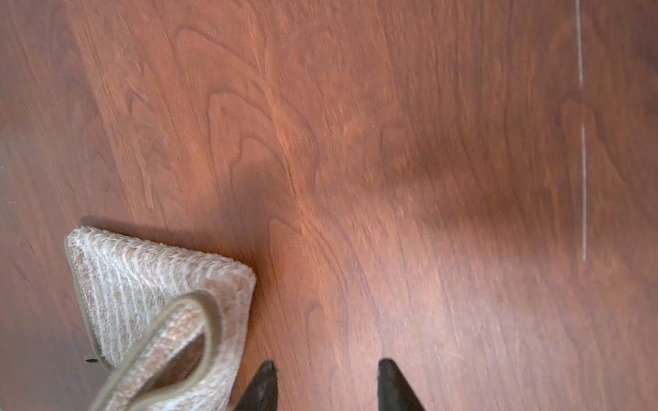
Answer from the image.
What's the depth to the spot at (x=380, y=342)? Answer in a sentence. The camera is 15.5 centimetres from the spot at (x=380, y=342).
what's the real distance the spot at (x=19, y=181) to the spot at (x=571, y=74)
Tell me briefly. Somewhere around 44.4 centimetres.
Compute the depth of the spot at (x=571, y=74) in camera coordinates. Answer in a sentence. The spot at (x=571, y=74) sits about 10.3 centimetres away.
